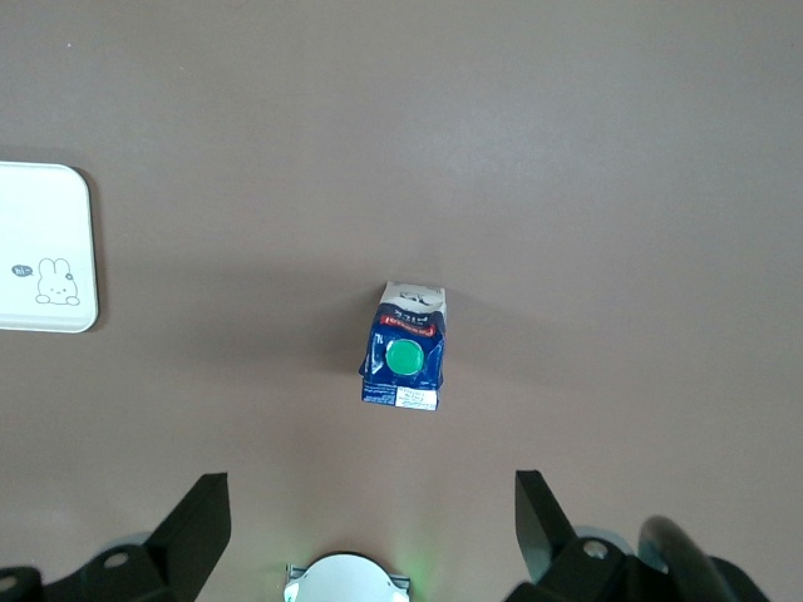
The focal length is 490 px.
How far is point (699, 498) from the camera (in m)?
0.686
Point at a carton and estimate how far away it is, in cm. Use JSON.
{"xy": [407, 348], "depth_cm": 44.5}
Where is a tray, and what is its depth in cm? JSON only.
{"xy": [44, 237], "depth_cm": 63.3}
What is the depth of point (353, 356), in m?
0.658
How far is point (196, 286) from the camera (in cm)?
64.4
